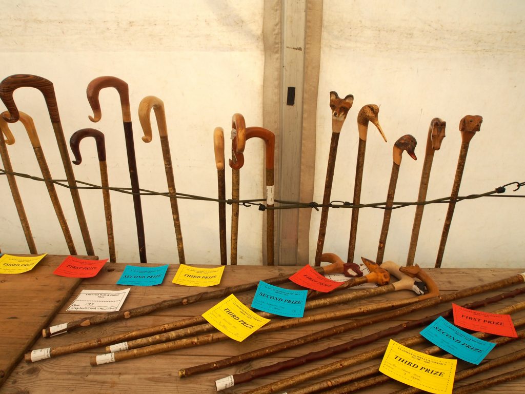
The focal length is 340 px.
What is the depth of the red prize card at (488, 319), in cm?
121.7
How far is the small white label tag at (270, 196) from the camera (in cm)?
158.2
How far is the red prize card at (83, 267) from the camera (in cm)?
156.6
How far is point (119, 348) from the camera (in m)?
1.128
